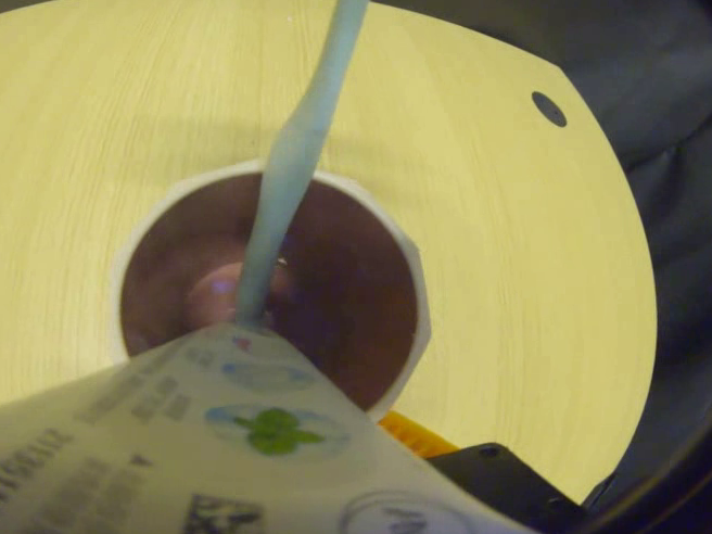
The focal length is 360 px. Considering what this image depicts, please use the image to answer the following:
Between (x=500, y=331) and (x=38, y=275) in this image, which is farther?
(x=500, y=331)

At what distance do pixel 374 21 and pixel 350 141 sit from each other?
193mm

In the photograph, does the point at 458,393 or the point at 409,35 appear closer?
the point at 458,393

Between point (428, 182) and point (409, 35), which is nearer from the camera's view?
point (428, 182)

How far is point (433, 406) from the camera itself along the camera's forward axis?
0.195 m

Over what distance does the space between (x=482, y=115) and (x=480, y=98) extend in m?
0.027

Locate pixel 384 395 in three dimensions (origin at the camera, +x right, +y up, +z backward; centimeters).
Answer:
(0.9, -3.7, -8.4)

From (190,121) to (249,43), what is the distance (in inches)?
4.12

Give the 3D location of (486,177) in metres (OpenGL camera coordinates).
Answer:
(0.105, 0.073, -0.249)

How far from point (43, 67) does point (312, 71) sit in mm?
228

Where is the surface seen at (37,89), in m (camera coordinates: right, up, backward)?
(-0.229, 0.153, -0.143)

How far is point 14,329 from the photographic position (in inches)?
4.64

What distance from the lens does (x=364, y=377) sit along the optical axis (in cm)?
10.1

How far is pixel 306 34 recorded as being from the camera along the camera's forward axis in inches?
9.22

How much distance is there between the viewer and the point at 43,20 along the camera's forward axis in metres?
0.149

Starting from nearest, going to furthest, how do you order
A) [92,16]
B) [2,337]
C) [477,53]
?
[2,337] → [92,16] → [477,53]

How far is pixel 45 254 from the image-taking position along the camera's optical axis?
0.134m

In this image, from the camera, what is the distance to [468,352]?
21.0 cm

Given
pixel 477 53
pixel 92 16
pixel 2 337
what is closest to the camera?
pixel 2 337

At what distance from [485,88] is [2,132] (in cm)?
42.2

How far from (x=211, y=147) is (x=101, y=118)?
0.083m

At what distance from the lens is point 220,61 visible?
0.200 m

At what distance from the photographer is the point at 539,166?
279 mm
